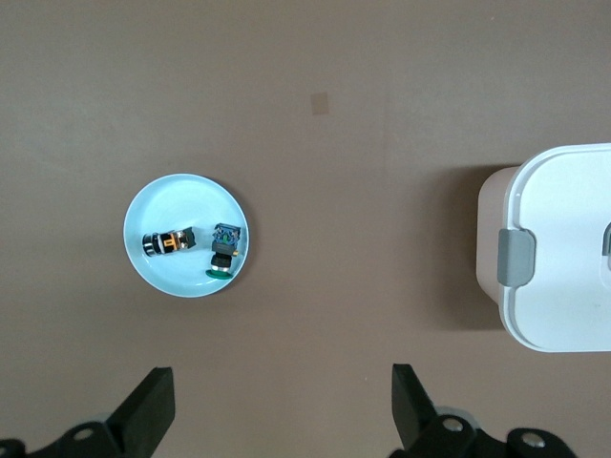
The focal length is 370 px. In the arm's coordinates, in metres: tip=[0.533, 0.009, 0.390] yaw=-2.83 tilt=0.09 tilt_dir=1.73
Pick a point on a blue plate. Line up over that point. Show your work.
Blue plate: at (175, 202)
Where the gripper would land: (305, 227)
Gap right in the picture ≈ -0.194 m
Gap up in the picture ≈ 0.041 m
Picture right, in the arm's axes = (cos(yaw), sin(yaw)) = (cos(-2.83), sin(-2.83)) = (-0.952, -0.307)
Picture up, in the arm's axes = (-sin(yaw), cos(yaw)) = (0.307, -0.952)
Move = gap right × picture right + gap up × picture up = -0.194 × (-0.952, -0.307) + 0.041 × (0.307, -0.952) = (0.197, 0.021) m
New position = tip + move = (0.533, 0.009) + (0.197, 0.021) = (0.730, 0.030) m
Distance to move = √(0.197² + 0.021²) = 0.198 m
Lined up before moving (within 0.02 m)? 0.198 ≥ 0.02, so no
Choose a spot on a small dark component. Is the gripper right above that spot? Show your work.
Small dark component: at (168, 242)
Where the gripper would land: (305, 227)
Gap right in the picture ≈ -0.195 m
Gap up in the picture ≈ -0.013 m
Picture right, in the arm's axes = (cos(yaw), sin(yaw)) = (cos(-2.83), sin(-2.83)) = (-0.952, -0.307)
Picture up, in the arm's axes = (-sin(yaw), cos(yaw)) = (0.307, -0.952)
Move = gap right × picture right + gap up × picture up = -0.195 × (-0.952, -0.307) + (-0.013) × (0.307, -0.952) = (0.182, 0.072) m
New position = tip + move = (0.533, 0.009) + (0.182, 0.072) = (0.715, 0.081) m
Distance to move = √(0.182² + 0.072²) = 0.196 m
Lined up (within 0.02 m)? 0.196 ≥ 0.02, so no
